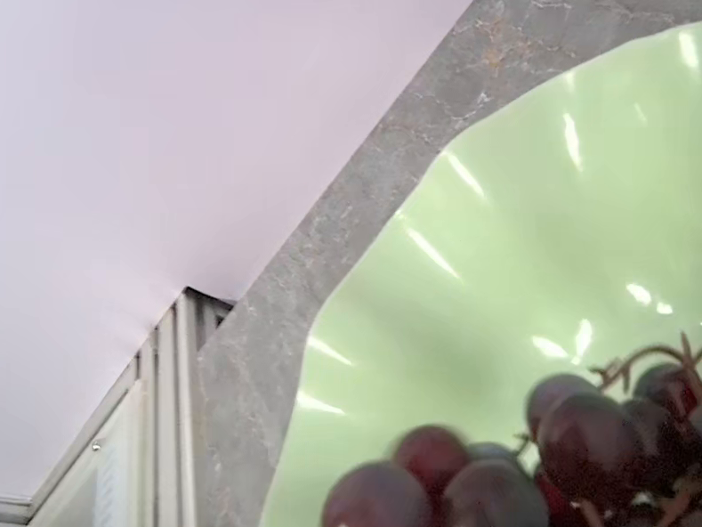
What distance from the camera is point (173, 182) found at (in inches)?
18.47

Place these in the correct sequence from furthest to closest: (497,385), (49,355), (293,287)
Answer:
(49,355), (293,287), (497,385)

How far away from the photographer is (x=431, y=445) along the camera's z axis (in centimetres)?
10.5

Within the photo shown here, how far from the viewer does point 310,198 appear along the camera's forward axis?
0.490 meters

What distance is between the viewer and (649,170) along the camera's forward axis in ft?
0.493

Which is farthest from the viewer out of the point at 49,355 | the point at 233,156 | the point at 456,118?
the point at 49,355

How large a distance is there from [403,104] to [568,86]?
0.203 meters

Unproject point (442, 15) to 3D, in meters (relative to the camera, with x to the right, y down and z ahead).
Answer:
(0.067, -0.160, 0.419)

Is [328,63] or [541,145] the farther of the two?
[328,63]

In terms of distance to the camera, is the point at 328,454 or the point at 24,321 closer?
the point at 328,454

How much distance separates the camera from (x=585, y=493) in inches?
3.93

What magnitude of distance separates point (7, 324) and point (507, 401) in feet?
1.477

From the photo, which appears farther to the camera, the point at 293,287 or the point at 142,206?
the point at 142,206

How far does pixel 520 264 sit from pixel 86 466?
48.5 centimetres

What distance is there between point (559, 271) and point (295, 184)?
32.1cm

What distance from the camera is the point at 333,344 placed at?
216 millimetres

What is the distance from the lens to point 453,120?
31.9 centimetres

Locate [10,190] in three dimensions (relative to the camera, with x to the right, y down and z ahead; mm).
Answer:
(-226, -45, 452)

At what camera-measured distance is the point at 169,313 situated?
1.758 ft

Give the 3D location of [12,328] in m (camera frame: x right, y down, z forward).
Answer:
(-0.263, 0.051, 0.521)

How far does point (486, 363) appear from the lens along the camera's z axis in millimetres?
204

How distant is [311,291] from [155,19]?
186mm

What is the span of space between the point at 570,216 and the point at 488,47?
173mm
